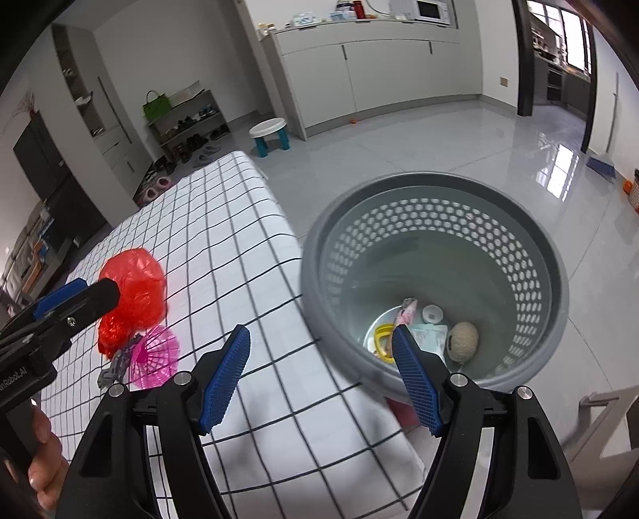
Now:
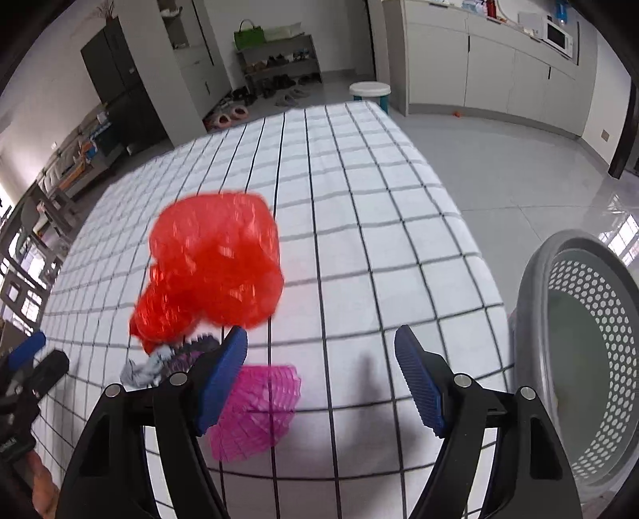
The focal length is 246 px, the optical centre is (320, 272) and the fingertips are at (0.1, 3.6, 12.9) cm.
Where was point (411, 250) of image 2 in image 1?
[236, 249]
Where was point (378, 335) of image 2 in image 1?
[215, 302]
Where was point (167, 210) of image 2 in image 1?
[102, 269]
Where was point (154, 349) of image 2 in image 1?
[113, 354]
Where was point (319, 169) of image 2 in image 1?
[193, 220]
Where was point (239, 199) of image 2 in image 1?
[131, 252]
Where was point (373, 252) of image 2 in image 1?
[214, 259]
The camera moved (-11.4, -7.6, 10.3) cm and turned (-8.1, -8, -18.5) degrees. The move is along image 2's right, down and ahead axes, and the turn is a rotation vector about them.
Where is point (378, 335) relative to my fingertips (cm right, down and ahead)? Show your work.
Match in image 1: (215, 302)
Lens distortion: too large to triangulate
Depth by eye ≈ 15.4 cm
Right of the camera ≈ 3.8 cm
Down from the camera ≈ 4.1 cm
From the fingertips = (right, down, depth) − fingertips = (3.8, 4.1, 15.4) − (0.1, 3.6, 12.9) = (3.7, 0.5, 2.5) cm
Between the fingers? no
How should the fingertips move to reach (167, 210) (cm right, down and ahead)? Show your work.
Match in image 1: (102, 269)
Lens distortion: too large to triangulate
Depth by eye ≈ 13.7 cm
Right of the camera ≈ -10.2 cm
Down from the camera ≈ -4.2 cm
From the fingertips = (right, down, depth) − fingertips = (-10.2, -4.2, 13.7) − (0.1, 3.6, 12.9) = (-10.3, -7.8, 0.8) cm
Between the fingers? no
